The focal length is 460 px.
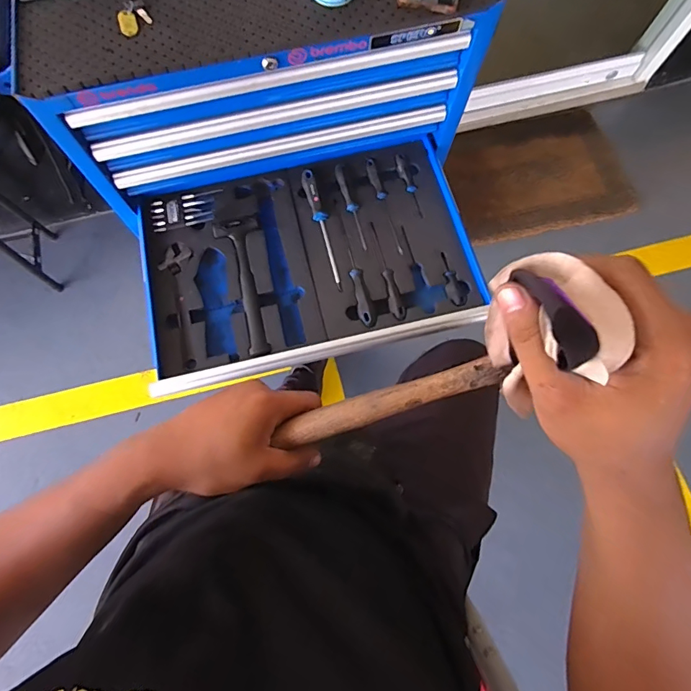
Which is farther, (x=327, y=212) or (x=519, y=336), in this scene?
(x=327, y=212)

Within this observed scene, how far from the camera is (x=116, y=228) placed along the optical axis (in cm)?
161.3

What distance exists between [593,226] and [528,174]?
0.926 feet

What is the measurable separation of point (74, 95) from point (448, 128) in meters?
0.632

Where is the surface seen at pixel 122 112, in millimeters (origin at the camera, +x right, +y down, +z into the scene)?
(-326, -341, 611)

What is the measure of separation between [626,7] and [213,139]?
5.863ft

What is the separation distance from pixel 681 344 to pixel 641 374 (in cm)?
2.1

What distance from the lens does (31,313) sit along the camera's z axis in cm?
148.1

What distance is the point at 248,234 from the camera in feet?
2.769

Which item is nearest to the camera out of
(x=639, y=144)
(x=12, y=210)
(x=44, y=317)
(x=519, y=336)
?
(x=519, y=336)

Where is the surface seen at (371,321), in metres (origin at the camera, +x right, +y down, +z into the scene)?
(0.042, -0.048, 0.810)

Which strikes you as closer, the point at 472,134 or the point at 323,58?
the point at 323,58

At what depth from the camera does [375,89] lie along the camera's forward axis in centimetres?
72.0

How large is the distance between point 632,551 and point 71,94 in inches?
29.01

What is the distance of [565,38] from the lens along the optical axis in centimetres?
166.6

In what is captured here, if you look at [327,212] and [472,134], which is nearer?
[327,212]

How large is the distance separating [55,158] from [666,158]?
8.656 feet

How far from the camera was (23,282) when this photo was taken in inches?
56.34

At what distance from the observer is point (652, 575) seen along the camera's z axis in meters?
0.280

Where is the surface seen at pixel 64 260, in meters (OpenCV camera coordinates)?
(-0.976, -0.300, 1.495)

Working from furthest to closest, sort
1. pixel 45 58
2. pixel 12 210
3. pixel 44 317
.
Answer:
pixel 44 317 > pixel 12 210 > pixel 45 58

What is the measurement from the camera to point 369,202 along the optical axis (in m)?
0.866

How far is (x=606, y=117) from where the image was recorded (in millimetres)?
1862
